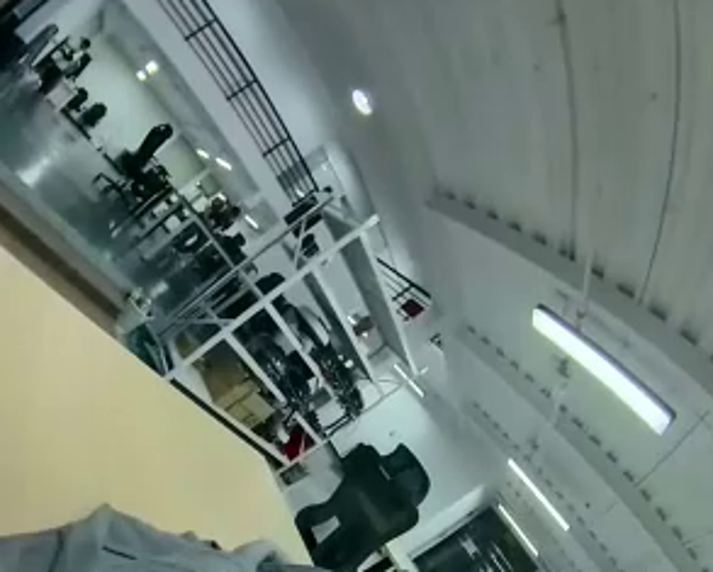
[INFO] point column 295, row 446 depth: 3.6 metres.
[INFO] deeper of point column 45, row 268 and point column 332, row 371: Point column 332, row 371.
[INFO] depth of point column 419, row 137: 3.2 metres.
